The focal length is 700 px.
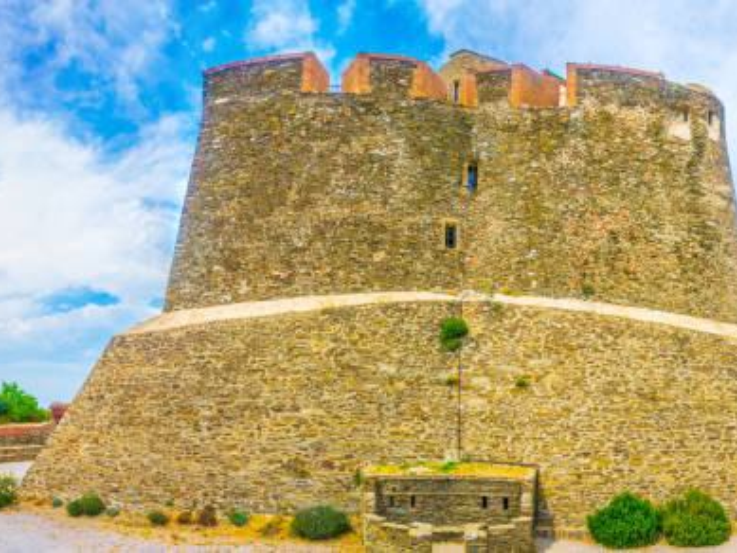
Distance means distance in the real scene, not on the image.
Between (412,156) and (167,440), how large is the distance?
356 inches

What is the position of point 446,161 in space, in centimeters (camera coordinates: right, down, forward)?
(200, -294, 1791)

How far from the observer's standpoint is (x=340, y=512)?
1438cm

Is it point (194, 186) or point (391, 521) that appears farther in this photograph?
point (194, 186)

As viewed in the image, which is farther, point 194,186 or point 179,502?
point 194,186

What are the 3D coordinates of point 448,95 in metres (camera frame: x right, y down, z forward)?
(2.20, -4.99, 19.25)

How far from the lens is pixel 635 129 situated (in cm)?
1844

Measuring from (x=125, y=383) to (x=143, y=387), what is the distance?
0.63 meters

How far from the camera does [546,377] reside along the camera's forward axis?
1555cm

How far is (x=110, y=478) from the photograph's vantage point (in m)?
16.5

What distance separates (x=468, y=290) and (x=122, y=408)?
8902 mm

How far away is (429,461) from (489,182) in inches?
285

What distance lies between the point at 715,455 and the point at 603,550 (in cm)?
383

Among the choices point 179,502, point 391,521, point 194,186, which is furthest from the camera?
point 194,186

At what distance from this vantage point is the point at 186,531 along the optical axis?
14.7 m

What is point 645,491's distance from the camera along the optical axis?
48.4 feet

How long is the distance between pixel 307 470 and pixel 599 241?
9.01 meters

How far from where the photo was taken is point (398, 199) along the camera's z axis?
17.5 m

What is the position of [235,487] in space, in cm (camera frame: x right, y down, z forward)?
(-288, 459, 1533)

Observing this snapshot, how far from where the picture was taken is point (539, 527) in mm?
14281

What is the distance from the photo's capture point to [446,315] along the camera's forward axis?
53.5 ft

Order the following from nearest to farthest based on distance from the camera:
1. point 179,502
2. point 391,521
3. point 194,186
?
point 391,521
point 179,502
point 194,186

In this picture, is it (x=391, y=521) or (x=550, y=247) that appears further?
(x=550, y=247)
